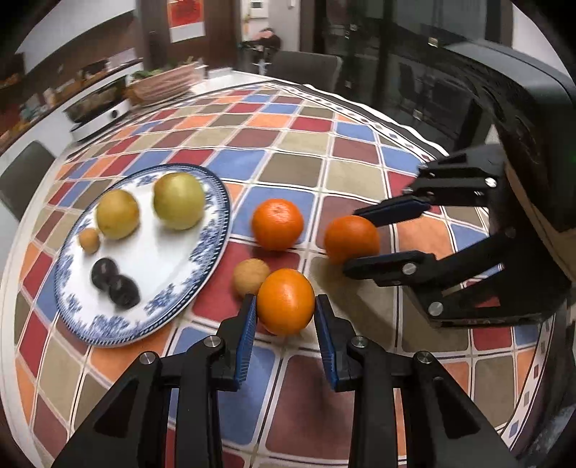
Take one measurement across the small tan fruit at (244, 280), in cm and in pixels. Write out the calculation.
Real span: about 2.7 cm
Endpoints: (237, 292), (259, 259)
Span in pixels = sqrt((259 - 237)^2 + (292 - 259)^2) = 40 px
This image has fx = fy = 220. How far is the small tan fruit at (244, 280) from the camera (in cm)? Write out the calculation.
Depth = focal length * real span / span in pixels = 220 * 2.7 / 40 = 14.8 cm
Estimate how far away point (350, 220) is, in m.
0.14
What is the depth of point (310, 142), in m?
0.29
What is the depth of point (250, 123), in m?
0.34
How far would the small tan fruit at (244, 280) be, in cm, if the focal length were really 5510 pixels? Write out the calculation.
Depth = focal length * real span / span in pixels = 5510 * 2.7 / 40 = 371.9 cm
